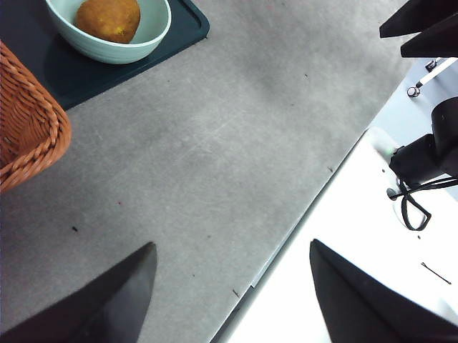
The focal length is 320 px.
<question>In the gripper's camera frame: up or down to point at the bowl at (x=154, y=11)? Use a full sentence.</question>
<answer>In the wrist camera image, pointing straight at the bowl requires the gripper to move up.</answer>
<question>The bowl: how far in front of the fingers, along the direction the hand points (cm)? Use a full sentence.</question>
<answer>In the gripper's forward direction, the gap from the tips to the bowl measures 29.8 cm.</answer>
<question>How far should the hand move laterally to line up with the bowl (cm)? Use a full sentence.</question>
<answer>Compared with the fingertips, the bowl sits off to the side by 9.0 cm left.</answer>
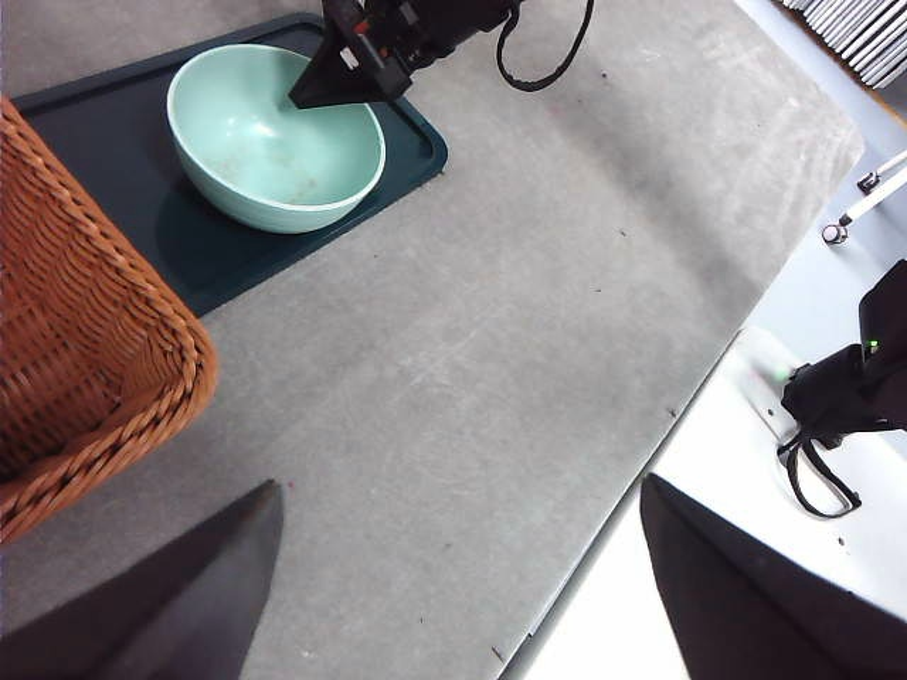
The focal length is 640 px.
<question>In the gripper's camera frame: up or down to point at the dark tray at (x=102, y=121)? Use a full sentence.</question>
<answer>In the wrist camera image, pointing straight at the dark tray requires the gripper to move up.</answer>
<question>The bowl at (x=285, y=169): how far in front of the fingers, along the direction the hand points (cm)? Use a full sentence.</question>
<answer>In the gripper's forward direction, the gap from the tips to the bowl measures 32.9 cm.</answer>
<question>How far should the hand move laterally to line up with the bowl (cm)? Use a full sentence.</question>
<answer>Compared with the fingertips, the bowl sits off to the side by 11.8 cm left.</answer>
